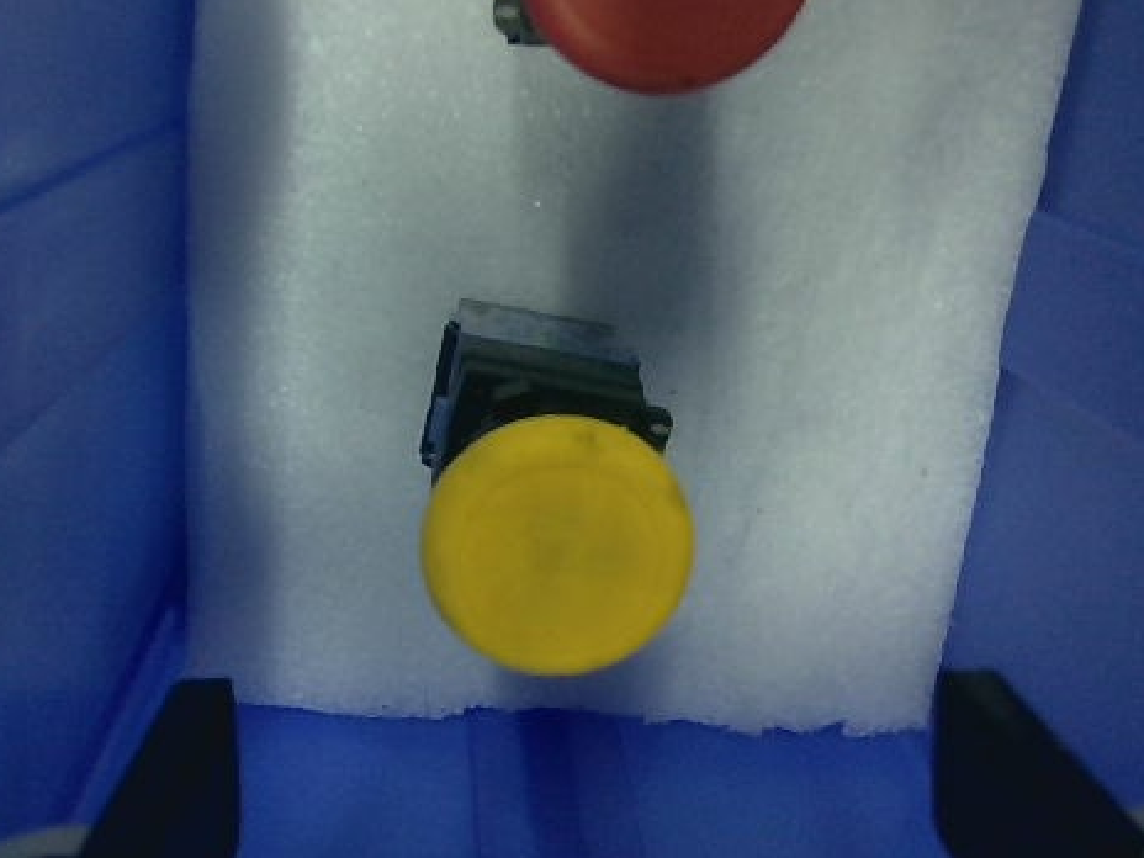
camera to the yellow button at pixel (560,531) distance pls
6.1 inches
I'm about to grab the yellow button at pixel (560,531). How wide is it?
1.5 inches
